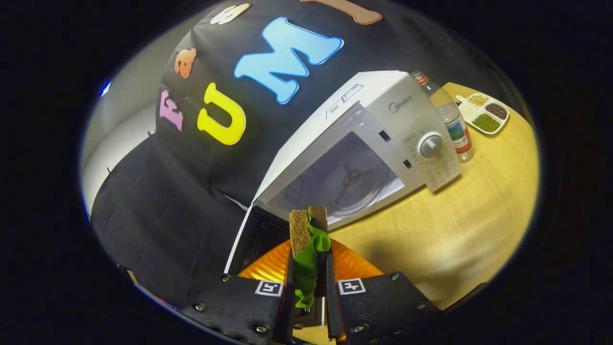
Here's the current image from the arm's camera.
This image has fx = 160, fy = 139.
(1) Which one is more in the foreground, point (x=311, y=157) or the sandwich? Not visible? Then just say "missing".
Solution: The sandwich.
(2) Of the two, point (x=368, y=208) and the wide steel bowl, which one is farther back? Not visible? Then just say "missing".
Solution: missing
(3) Measure the straight-line distance from point (x=406, y=169) to point (x=425, y=199).
Solution: 9.7cm.
(4) Tell me the distance between the camera and the white microwave at (x=383, y=120). Not visible? Then just say "missing".
Solution: 16.0cm.
